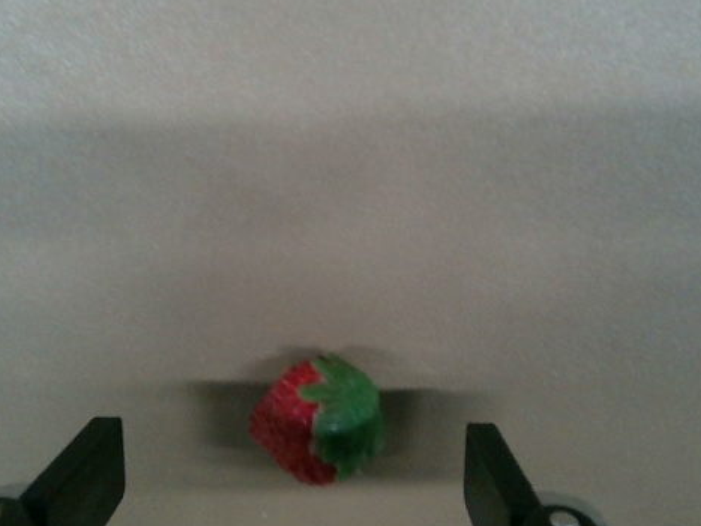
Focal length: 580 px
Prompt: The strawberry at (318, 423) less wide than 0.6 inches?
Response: no

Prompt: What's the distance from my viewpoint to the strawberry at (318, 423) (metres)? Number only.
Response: 0.145

